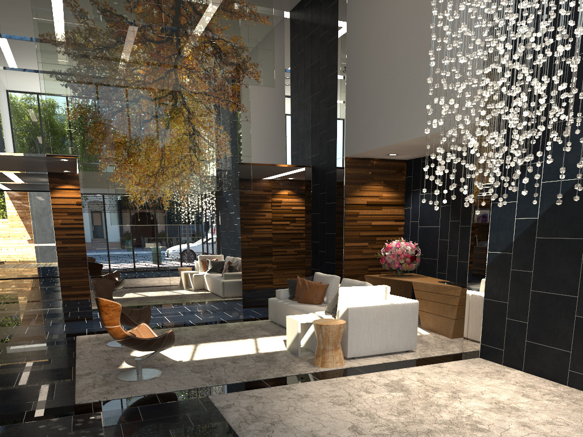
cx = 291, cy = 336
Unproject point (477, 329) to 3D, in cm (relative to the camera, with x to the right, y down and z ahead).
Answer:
(230, -8, 607)

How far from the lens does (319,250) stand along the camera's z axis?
9.90 m

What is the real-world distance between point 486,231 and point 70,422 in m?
4.90

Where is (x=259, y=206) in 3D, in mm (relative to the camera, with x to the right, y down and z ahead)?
(-811, -3328, 12605)

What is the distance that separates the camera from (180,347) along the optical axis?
6.70 meters

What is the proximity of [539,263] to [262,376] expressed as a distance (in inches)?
125

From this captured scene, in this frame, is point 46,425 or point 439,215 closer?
point 46,425

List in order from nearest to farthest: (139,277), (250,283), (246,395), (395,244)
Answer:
1. (246,395)
2. (395,244)
3. (139,277)
4. (250,283)

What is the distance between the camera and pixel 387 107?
7.35 meters

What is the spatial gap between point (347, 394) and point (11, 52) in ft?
24.6

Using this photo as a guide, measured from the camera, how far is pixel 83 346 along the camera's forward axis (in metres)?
6.85

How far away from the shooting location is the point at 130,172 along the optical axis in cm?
774

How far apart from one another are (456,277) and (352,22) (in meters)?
4.51

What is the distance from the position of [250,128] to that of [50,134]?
10.2 ft

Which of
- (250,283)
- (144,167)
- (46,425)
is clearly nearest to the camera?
(46,425)

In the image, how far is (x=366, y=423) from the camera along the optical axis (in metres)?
4.10

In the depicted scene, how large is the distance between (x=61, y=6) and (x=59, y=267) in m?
5.53

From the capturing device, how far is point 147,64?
753cm

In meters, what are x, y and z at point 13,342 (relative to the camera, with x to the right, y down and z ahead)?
(-4.05, 0.09, 7.16)

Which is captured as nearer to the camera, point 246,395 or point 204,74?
point 246,395

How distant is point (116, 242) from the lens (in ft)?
28.6

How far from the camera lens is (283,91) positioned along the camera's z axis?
9.34 metres

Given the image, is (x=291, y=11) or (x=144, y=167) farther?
(x=291, y=11)
